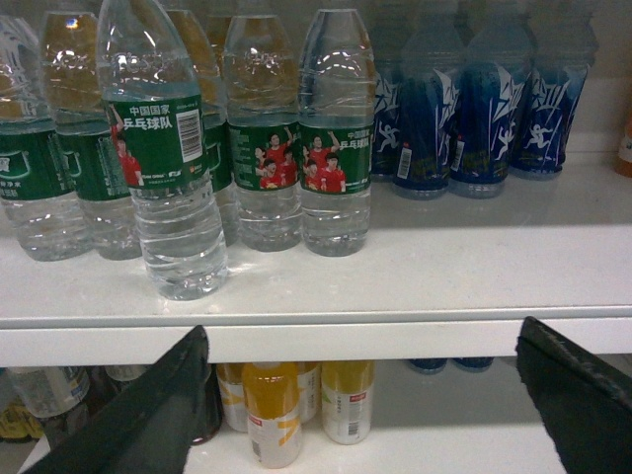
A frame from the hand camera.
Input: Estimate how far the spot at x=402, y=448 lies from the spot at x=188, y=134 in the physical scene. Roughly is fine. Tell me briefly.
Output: Close to 18 in.
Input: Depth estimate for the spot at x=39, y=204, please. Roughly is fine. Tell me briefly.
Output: Estimated at 13 in.
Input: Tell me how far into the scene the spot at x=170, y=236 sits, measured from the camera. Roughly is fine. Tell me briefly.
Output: 11 in, roughly.
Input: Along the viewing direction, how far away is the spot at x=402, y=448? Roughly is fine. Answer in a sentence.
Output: It's roughly 20 in from the lens.
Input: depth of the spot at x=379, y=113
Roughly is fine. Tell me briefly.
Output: Roughly 19 in from the viewpoint.
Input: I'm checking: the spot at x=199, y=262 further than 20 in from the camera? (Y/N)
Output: N
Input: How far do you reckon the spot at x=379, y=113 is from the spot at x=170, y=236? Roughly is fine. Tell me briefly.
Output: Looks like 13 in.
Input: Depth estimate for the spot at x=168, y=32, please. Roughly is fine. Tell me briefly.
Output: 9 in from the camera.
